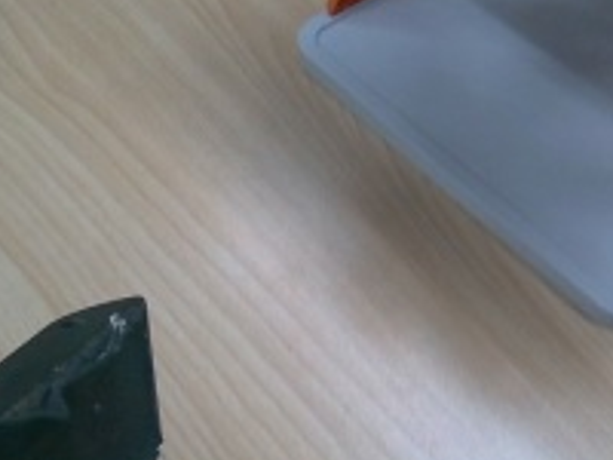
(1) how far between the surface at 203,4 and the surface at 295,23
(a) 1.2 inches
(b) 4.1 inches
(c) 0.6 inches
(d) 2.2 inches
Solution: d
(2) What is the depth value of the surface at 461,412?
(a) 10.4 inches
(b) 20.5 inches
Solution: a
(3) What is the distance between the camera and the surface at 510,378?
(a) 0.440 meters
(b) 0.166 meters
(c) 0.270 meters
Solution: c
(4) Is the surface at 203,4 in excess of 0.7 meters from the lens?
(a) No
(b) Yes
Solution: a
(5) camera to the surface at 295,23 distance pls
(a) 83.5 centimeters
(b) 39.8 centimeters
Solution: b
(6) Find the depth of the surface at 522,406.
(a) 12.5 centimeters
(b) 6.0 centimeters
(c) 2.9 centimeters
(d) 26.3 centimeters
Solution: d
